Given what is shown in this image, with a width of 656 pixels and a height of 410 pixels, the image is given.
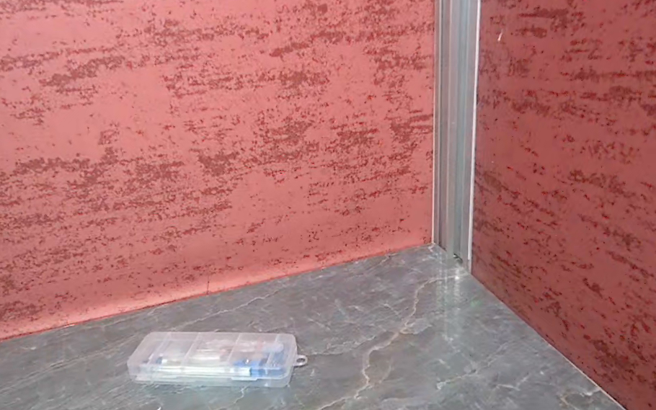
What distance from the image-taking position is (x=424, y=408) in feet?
1.040

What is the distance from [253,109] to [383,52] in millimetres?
140

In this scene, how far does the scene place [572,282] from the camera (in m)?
0.401

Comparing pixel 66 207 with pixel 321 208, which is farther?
pixel 321 208

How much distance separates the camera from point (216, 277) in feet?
1.666

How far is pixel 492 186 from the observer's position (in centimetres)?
49.7

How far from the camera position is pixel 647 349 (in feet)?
1.099

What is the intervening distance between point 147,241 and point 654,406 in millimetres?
446

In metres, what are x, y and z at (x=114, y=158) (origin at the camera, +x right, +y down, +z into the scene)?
(-0.191, -0.038, 0.445)

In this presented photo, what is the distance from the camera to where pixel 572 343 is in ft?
1.345

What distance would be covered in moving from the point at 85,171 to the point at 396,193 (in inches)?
12.15

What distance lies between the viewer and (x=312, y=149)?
497 millimetres

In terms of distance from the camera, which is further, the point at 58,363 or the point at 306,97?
the point at 306,97

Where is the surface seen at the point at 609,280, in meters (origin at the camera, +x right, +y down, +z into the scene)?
(0.213, 0.054, 0.361)

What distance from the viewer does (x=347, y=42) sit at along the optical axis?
0.480 meters

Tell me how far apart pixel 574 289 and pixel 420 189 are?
7.78 inches

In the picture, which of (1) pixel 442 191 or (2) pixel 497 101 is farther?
(1) pixel 442 191
